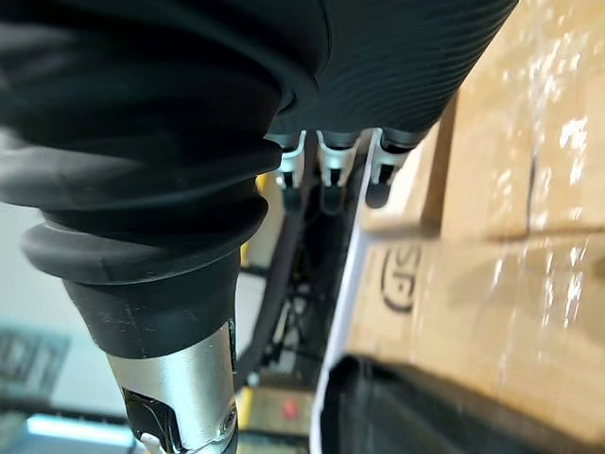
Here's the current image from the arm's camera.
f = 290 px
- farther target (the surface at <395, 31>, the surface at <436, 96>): surface at <436, 96>
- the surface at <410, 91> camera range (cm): 8.8
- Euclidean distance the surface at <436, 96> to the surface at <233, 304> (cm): 9.4
